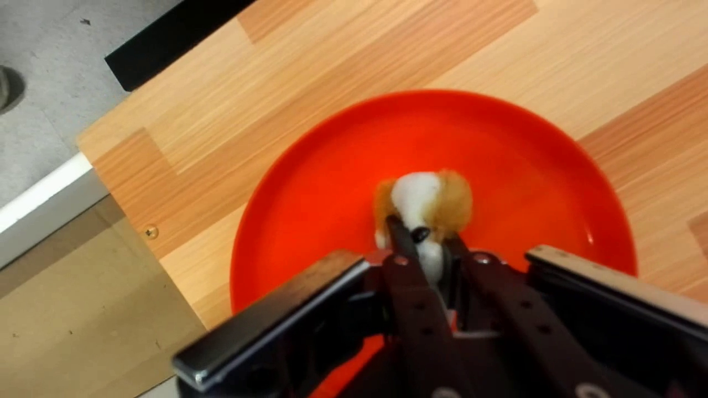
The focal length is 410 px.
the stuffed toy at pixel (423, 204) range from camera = 167 mm
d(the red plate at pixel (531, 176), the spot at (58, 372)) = 387 mm
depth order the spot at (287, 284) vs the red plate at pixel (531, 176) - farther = The red plate at pixel (531, 176)
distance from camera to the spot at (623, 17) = 176 mm
